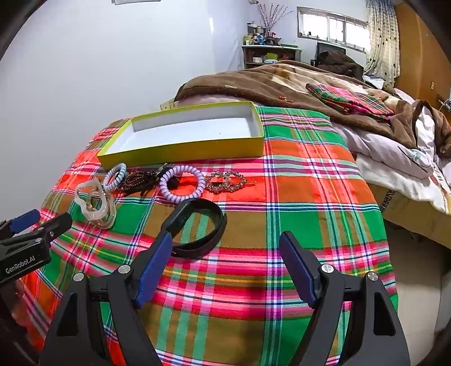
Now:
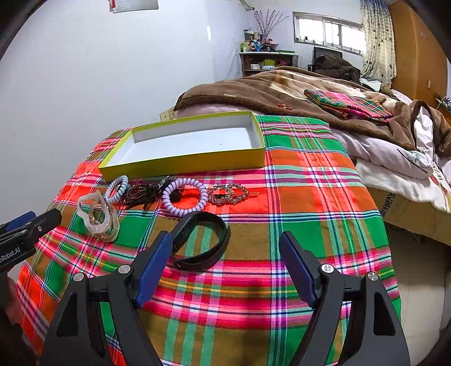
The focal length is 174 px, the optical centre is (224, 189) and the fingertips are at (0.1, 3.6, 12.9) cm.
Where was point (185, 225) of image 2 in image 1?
[181, 212]
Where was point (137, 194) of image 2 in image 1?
[135, 181]
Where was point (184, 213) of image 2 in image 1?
[181, 200]
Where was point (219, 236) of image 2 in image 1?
[216, 223]
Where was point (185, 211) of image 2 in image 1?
[182, 198]
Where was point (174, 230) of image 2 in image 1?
[170, 216]
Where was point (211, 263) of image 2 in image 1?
[206, 250]
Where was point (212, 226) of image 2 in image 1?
[209, 213]
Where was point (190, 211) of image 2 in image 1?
[186, 197]
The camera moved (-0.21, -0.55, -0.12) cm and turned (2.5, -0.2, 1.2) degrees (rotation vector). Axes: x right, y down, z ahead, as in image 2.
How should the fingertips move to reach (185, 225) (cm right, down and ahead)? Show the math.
Match in image 1: (181, 212)
Lens distortion: small
Corrected for the turn = (181, 212) rotated by (-2.5, 0.2, -1.2) degrees = (182, 221)
Parallax in y = 221 - 225 = -4 px, too small to triangulate
Depth ≈ 16.8 cm
Right of the camera ≈ -3.9 cm
Down from the camera ≈ 3.7 cm
From the fingertips = (right, down, depth) - fingertips = (-3.9, 3.7, 16.8) - (0.1, 3.6, 12.9) = (-4.0, 0.1, 3.9) cm
Between the fingers? no
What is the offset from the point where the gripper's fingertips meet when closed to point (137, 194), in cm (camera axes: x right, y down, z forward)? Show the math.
Match in image 1: (135, 181)
Lens distortion: small
Corrected for the turn = (135, 181) rotated by (-2.5, 0.2, -1.2) degrees = (136, 190)
Parallax in y = 190 - 194 = -4 px, too small to triangulate
Depth ≈ 21.8 cm
Right of the camera ≈ -11.9 cm
Down from the camera ≈ 0.7 cm
From the fingertips = (right, down, depth) - fingertips = (-11.9, 0.7, 21.8) - (0.1, 3.6, 12.9) = (-12.0, -2.9, 8.9) cm
Between the fingers? no
